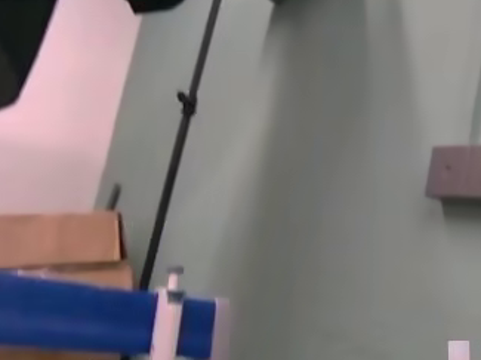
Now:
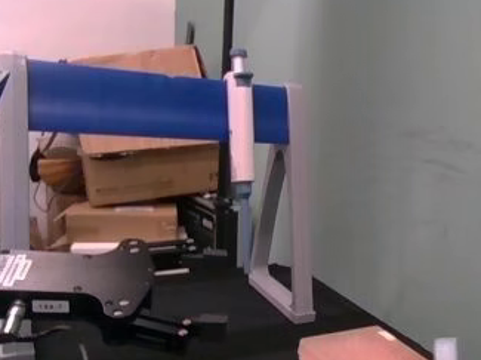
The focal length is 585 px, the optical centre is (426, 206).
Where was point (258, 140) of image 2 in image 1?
[178, 355]
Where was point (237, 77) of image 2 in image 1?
[169, 294]
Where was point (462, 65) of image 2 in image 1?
[385, 280]
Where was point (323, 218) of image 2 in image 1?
out of view
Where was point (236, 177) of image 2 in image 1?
out of view
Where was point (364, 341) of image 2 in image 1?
out of view
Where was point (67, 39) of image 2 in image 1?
out of view
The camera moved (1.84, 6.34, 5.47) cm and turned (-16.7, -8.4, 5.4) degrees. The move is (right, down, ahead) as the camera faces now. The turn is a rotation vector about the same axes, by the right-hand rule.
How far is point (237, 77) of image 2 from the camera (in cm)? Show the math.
In image 1: (169, 294)
Lens distortion: small
With the camera's turn undone = (169, 294) rotated by (16.7, 8.4, -5.4) degrees = (268, 141)
Disparity in y = 141 - 77 = 64 px
Pixels from centre = 141 - 206 = -65 px
Depth = (focal length · move down - pixels from centre · move ahead) / disparity = (585 · 6.34 - (-65) · 5.47) / 64 = (3708.9 - (-355.55)) / 64 = 4064.45 / 64 = 63.5 cm
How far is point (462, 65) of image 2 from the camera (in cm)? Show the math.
In image 1: (385, 280)
Lens distortion: small
With the camera's turn undone = (385, 280) rotated by (16.7, 8.4, -5.4) degrees = (470, 108)
Disparity in y = 108 - 65 = 43 px
Pixels from centre = 108 - 206 = -98 px
Depth = (focal length · move down - pixels from centre · move ahead) / disparity = (585 · 6.34 - (-98) · 5.47) / 43 = (3708.9 - (-536.06)) / 43 = 4244.96 / 43 = 98.7 cm
